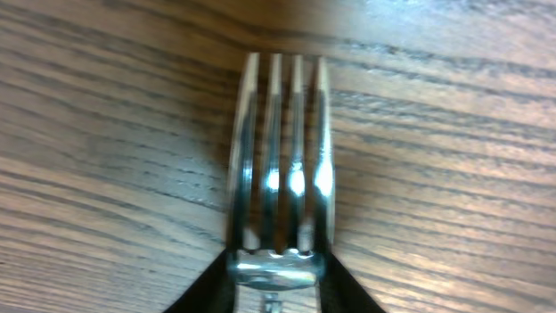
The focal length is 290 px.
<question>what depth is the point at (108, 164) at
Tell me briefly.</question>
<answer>In camera coordinates, the point at (108, 164) has a depth of 3.1in.</answer>
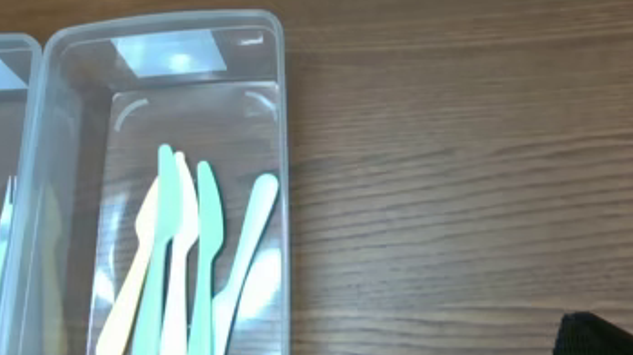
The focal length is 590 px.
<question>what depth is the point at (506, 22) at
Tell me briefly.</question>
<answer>In camera coordinates, the point at (506, 22) has a depth of 20.1in.</answer>
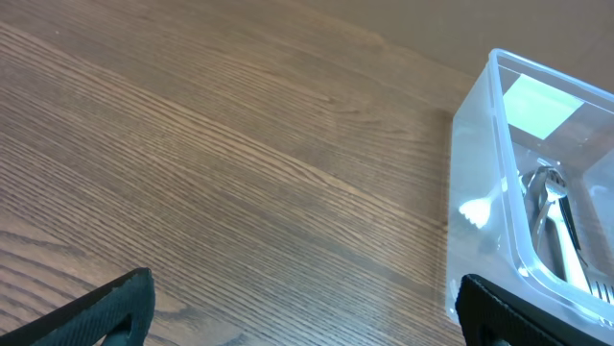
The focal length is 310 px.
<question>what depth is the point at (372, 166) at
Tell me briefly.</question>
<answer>In camera coordinates, the point at (372, 166) has a depth of 12.9in.</answer>
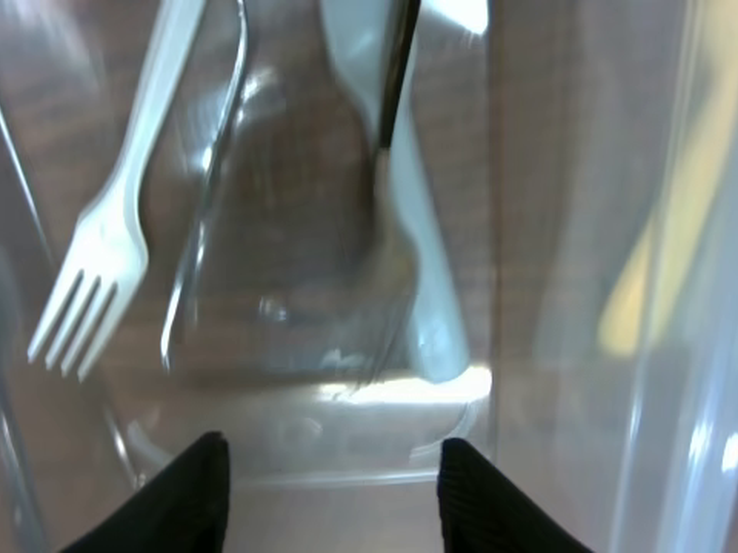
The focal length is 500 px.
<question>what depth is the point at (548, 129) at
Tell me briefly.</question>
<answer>In camera coordinates, the point at (548, 129) has a depth of 6.5in.</answer>
